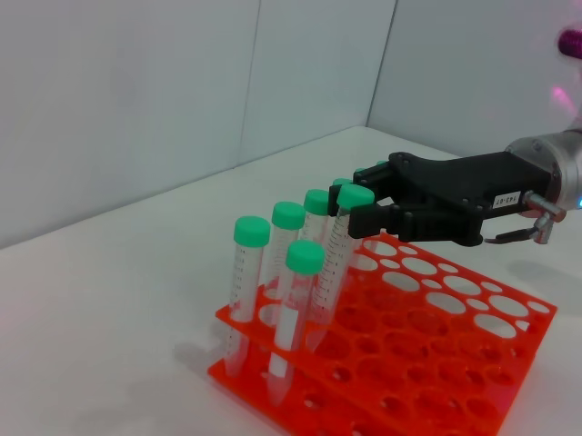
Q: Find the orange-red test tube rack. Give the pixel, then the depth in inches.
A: x=436, y=364, 13.4 inches
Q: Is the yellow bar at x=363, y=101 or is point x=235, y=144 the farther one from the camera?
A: Not in this picture
